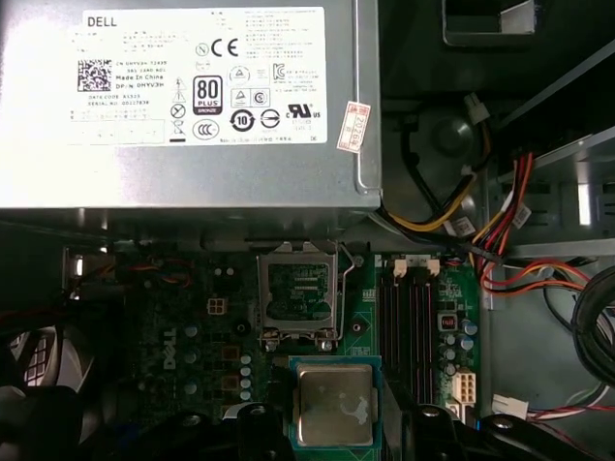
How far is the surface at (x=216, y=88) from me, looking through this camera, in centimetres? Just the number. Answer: 11.4
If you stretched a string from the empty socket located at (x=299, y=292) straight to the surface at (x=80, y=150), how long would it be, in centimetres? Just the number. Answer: 16.1
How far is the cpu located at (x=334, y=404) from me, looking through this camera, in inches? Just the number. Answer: 6.0
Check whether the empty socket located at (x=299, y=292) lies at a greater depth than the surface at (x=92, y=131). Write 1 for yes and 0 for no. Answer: 1
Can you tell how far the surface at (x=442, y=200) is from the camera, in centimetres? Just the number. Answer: 26.5
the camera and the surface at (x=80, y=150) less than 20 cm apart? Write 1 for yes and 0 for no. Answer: 1
